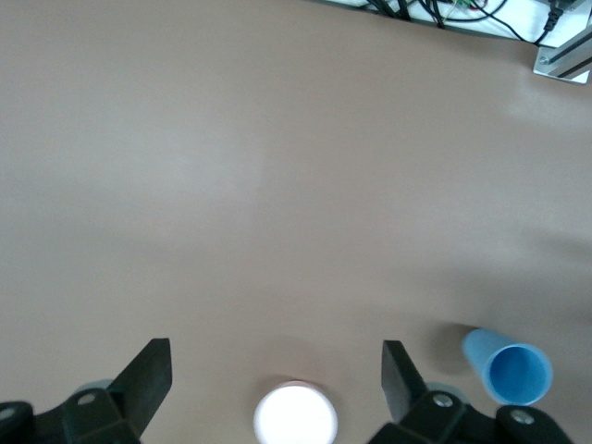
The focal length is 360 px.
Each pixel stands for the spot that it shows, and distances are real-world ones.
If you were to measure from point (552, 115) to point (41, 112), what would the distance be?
822 mm

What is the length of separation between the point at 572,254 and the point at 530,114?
0.23 metres

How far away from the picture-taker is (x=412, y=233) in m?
0.56

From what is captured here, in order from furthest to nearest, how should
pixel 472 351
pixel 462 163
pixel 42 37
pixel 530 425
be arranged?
pixel 42 37
pixel 462 163
pixel 472 351
pixel 530 425

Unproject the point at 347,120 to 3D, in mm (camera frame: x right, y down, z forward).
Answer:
(76, -166, 563)

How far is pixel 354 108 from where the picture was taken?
1.844 ft

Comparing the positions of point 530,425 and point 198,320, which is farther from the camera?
point 198,320

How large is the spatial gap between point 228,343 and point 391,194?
0.36 m

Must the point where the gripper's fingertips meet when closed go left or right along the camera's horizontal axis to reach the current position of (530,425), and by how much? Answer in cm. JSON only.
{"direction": "right", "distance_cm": 7.0}

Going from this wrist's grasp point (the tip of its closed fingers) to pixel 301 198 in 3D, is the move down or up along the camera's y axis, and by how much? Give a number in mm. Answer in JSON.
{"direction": "up", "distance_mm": 106}

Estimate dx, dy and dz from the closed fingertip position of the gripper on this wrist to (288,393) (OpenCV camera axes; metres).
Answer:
(-0.007, 0.203, 0.401)

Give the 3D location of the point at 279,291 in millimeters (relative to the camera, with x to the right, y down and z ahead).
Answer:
(-31, 106, 578)

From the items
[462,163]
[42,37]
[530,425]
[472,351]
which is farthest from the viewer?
[42,37]

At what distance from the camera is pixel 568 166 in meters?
0.54

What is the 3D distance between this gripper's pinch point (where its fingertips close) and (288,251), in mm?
412

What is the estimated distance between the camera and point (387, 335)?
569mm

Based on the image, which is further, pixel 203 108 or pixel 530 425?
pixel 203 108

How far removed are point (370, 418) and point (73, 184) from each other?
62.3cm

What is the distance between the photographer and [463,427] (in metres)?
0.10

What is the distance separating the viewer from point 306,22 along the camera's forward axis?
22.19 inches

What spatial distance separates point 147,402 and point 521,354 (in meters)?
0.52

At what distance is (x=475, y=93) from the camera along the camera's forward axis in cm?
54.9

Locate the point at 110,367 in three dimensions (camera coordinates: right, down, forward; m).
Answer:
(-0.318, 0.239, 0.600)

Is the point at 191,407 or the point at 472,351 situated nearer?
the point at 472,351

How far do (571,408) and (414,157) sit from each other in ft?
1.50

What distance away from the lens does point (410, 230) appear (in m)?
0.56

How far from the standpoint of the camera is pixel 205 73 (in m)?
0.58
